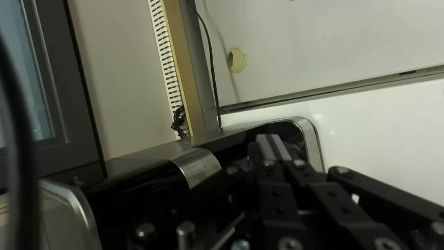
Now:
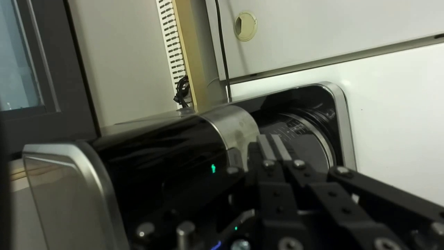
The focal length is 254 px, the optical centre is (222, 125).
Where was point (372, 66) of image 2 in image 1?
[336, 104]
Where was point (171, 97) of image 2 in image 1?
[169, 125]
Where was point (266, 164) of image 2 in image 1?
on the gripper
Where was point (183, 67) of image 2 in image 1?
[179, 98]
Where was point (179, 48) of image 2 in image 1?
[176, 81]
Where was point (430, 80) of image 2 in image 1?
[383, 118]
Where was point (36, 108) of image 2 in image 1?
[49, 140]
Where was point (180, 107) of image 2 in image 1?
[178, 136]
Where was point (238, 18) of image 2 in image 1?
[230, 52]
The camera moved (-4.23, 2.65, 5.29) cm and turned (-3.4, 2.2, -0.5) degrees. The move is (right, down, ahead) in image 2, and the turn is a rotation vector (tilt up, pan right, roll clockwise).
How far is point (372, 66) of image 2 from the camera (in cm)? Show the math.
Same point in image 1: (336, 104)
Lens distortion: small
Corrected for the turn = (336, 104) rotated by (3.4, -2.2, 0.5) degrees = (325, 90)
Disparity in x = 325 - 372 = -47 px
Pixels from centre = 325 - 222 = 103 px
Depth = (focal length * move right - pixels from centre * move ahead) / disparity = (254 * (-4.23) - 103 * 5.29) / (-47) = (-1074.42 - 544.87) / (-47) = -1619.29 / (-47) = 34.5 cm
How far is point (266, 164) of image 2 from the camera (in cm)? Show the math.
Same point in image 1: it moves with the camera, so can't triangulate
Depth ~ 12.9 cm
